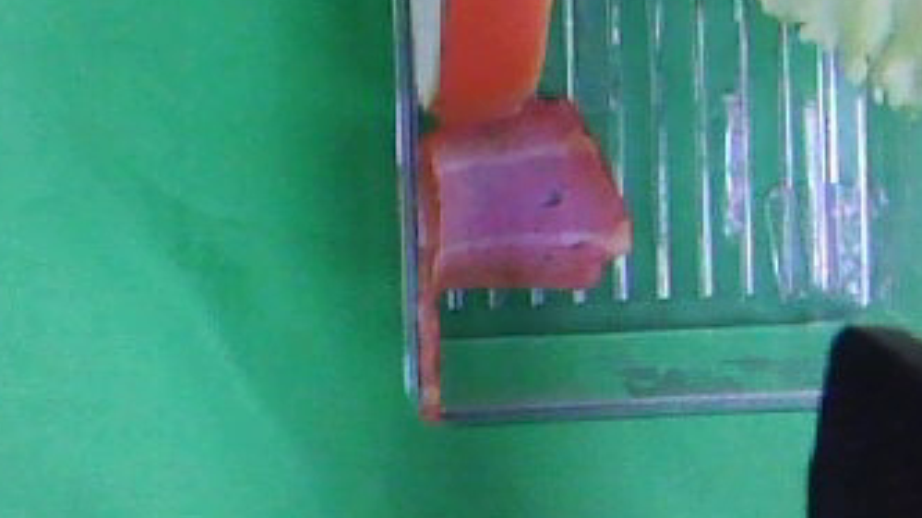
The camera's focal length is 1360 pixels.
The forward distance from the fingertips along the tool axis to the tray at x=801, y=209 is 22 centimeters.
The side offset from the fingertips to the tray at x=801, y=209 works out to 14 centimeters to the right.
